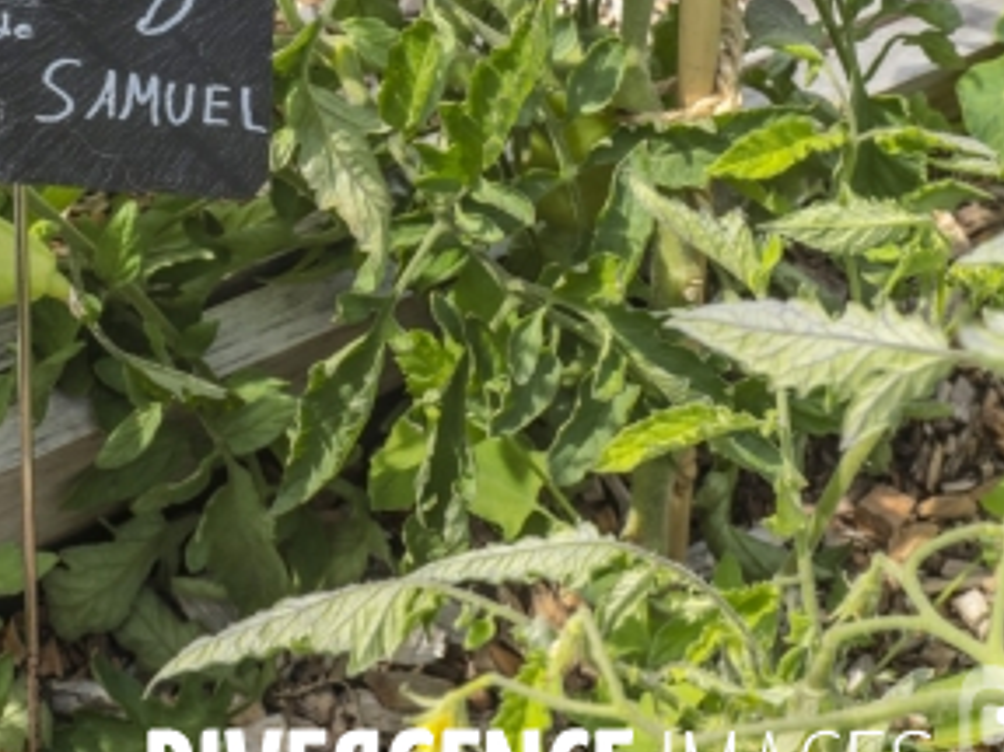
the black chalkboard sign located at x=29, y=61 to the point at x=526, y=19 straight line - 18.0 cm.
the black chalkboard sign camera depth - 103.5 cm.
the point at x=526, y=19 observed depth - 115.7 cm.
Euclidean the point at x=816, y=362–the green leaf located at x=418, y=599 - 17.2 cm.
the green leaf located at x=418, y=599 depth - 105.9 cm.
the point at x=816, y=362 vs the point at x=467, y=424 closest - The point at x=816, y=362.
